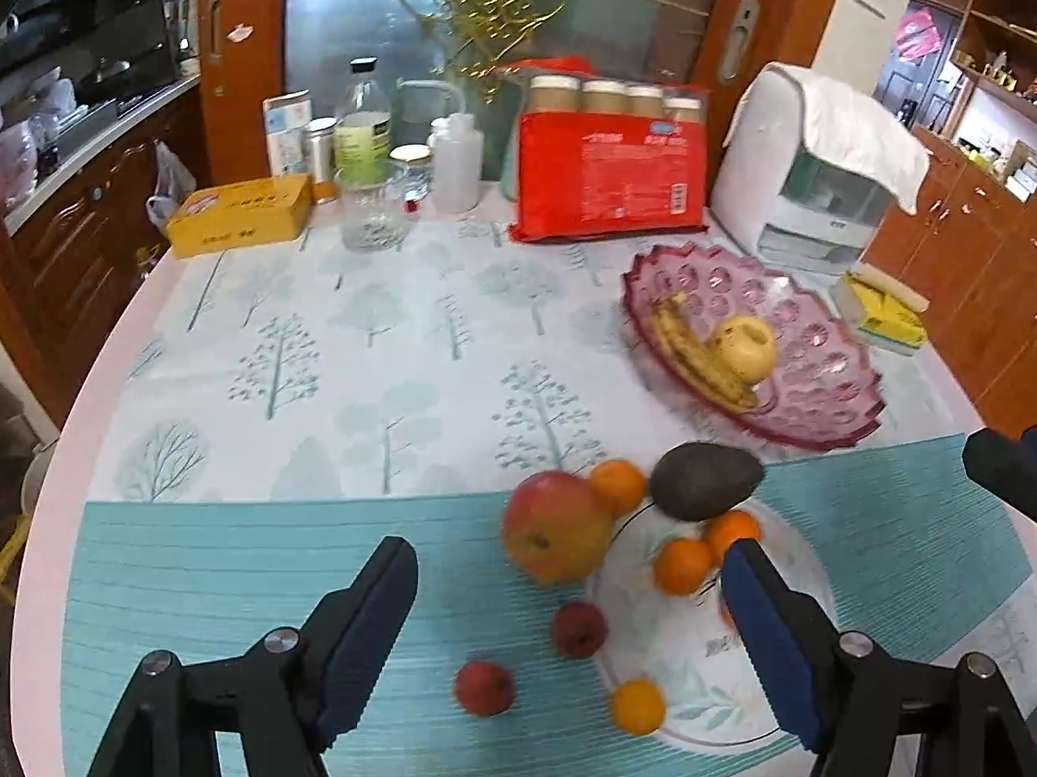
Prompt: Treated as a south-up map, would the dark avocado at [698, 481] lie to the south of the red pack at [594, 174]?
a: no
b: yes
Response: a: no

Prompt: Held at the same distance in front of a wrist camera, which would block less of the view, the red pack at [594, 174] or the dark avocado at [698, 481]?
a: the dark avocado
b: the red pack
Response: a: the dark avocado

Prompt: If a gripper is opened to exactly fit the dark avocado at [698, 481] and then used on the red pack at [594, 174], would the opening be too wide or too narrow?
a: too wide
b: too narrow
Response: b: too narrow

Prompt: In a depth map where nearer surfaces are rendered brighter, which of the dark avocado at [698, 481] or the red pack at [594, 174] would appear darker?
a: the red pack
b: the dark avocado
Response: a: the red pack

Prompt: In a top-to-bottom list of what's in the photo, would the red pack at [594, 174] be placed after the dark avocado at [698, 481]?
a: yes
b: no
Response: b: no

